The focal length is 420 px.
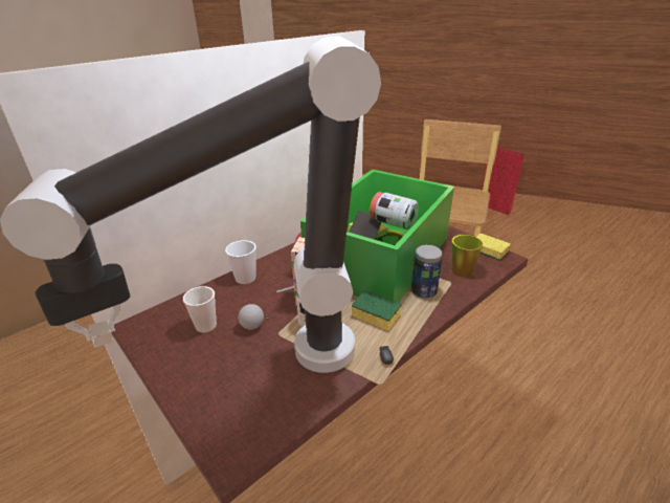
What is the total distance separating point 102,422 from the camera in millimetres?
1766

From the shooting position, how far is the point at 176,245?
46.50 inches

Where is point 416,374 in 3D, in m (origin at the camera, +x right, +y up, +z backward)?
(0.374, -0.568, -1.951)

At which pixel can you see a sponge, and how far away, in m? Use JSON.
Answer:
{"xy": [376, 310], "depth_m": 0.957}

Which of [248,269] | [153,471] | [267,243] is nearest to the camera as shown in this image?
[248,269]

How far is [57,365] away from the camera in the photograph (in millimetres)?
2038

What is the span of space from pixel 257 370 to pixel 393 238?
541 millimetres

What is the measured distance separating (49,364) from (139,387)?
1.10m

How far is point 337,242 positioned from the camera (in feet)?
2.37

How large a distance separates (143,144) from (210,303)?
0.42 metres

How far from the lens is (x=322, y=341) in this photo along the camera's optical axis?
837 millimetres

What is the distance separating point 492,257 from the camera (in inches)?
46.67

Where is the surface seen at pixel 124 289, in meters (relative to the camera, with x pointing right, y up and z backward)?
(-0.370, -0.067, -0.741)

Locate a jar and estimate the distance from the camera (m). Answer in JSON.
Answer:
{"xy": [426, 271], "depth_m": 0.995}

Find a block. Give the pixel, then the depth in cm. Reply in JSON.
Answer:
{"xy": [101, 333], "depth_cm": 76.2}

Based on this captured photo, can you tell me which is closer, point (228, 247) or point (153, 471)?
point (228, 247)

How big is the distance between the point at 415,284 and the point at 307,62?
1.990ft

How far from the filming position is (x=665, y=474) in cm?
154.4

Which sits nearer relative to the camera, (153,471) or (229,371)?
(229,371)

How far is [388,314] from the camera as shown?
37.20 inches
